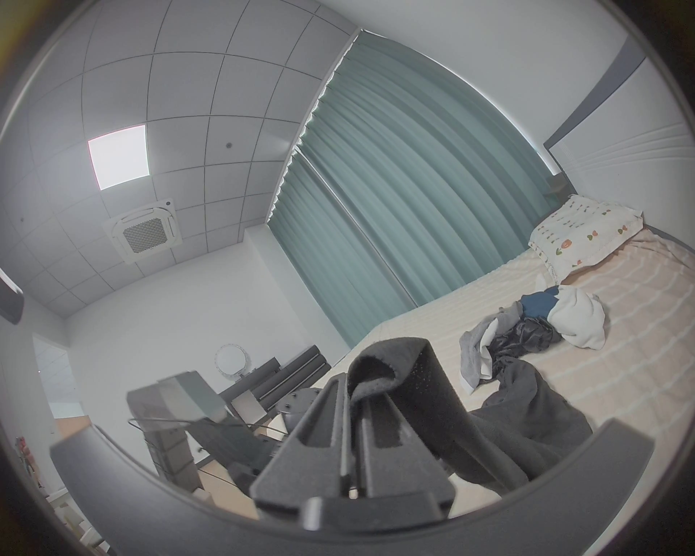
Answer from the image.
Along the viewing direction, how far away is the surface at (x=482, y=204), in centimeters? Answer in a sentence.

In camera coordinates, the surface at (x=482, y=204) has a depth of 124 centimeters.

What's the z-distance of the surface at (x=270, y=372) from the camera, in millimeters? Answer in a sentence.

In this image, the depth of the surface at (x=270, y=372) is roughly 2417 millimeters.

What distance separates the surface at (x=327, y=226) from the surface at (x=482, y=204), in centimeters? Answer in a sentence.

The distance of the surface at (x=327, y=226) from the surface at (x=482, y=204) is about 180 centimeters.

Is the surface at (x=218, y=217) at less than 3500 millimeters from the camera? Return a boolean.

true

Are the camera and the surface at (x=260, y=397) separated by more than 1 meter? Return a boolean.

true

